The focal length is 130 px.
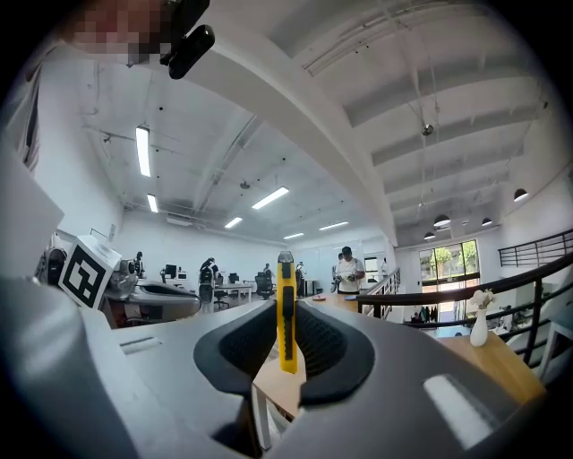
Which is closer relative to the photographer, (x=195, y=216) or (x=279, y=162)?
(x=279, y=162)

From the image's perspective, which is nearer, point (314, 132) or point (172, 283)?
point (314, 132)

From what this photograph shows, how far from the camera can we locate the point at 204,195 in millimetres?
3675

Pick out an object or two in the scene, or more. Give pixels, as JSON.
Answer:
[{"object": "slim yellow-and-black utility knife", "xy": [285, 308]}]

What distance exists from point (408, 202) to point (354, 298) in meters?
4.852

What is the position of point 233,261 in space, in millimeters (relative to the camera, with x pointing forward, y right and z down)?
(5888, -2443, 1303)

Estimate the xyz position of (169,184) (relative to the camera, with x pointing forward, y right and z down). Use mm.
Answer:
(3060, -3371, -1403)

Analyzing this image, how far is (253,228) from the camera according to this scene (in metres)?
6.555

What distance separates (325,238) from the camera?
6.234 m

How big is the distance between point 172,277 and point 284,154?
5.173 metres

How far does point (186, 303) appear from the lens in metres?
0.157

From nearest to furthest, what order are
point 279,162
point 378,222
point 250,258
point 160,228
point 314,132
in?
point 314,132
point 378,222
point 279,162
point 160,228
point 250,258

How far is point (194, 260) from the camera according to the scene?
4.805m

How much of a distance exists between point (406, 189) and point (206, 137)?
227.94 inches

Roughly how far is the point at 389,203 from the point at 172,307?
6.244 meters

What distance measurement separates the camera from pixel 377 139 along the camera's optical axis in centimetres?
226.3

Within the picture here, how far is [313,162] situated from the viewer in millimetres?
3055

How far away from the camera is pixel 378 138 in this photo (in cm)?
223.9
